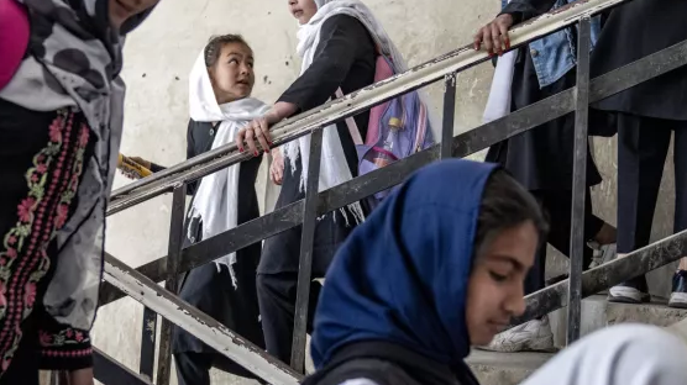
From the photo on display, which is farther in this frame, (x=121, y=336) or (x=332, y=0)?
(x=121, y=336)

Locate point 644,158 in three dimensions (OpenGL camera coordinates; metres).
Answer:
(0.83, 0.10, -3.43)

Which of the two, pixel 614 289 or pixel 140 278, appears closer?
pixel 140 278

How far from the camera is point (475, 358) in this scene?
10.3 feet

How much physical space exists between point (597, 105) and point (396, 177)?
2.02 ft

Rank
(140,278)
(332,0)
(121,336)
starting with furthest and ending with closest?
1. (121,336)
2. (332,0)
3. (140,278)

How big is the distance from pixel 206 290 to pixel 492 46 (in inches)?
60.8

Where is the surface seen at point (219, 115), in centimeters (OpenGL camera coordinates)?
(-49, 31, -482)

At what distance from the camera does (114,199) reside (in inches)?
114

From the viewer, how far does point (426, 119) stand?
13.6 ft

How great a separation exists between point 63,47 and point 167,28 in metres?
4.27

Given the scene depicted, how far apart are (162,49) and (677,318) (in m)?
3.64

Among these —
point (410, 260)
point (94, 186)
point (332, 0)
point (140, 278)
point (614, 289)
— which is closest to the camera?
point (410, 260)

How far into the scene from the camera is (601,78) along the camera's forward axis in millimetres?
3096

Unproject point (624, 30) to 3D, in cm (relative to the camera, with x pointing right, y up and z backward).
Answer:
(78, 45, -341)

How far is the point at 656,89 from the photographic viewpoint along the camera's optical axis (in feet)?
10.8

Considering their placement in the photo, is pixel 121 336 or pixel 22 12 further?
pixel 121 336

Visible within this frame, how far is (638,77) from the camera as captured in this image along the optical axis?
3097 millimetres

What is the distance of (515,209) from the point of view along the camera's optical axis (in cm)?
165

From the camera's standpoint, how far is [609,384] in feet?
3.21

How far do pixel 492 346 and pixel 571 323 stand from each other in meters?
0.68

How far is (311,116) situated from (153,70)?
3106 mm

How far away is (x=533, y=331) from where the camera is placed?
3555 millimetres
